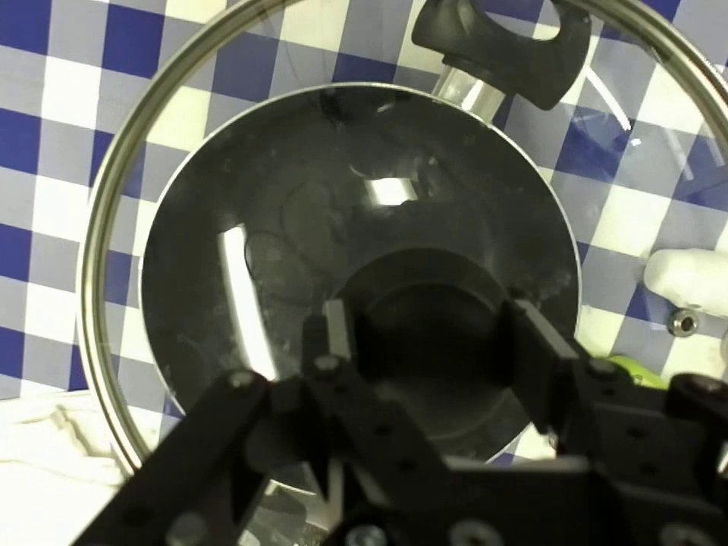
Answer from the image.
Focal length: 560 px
(1) Work out how far the point at (631, 356) is from the camera's viewpoint. Answer in metres.
Solution: 0.428
(2) What is the depth value of the point at (63, 96) in metres?
Solution: 0.388
(3) I'd like to know which is nearer the camera: the point at (406, 372) or the point at (249, 459).
Solution: point at (249, 459)
(4) Can you tell how far the point at (572, 301) is from the camera in metres?
Solution: 0.209
(5) Which object lies further away from the lens, the point at (691, 494) or the point at (309, 359)?
Solution: point at (309, 359)
(6) Work out how far the point at (309, 359) is from the point at (63, 96). Answer in metres.
Solution: 0.357
(7) Not the pixel distance, the real one: how far is the point at (691, 494) from the point at (249, 459) in metres?
Solution: 0.074
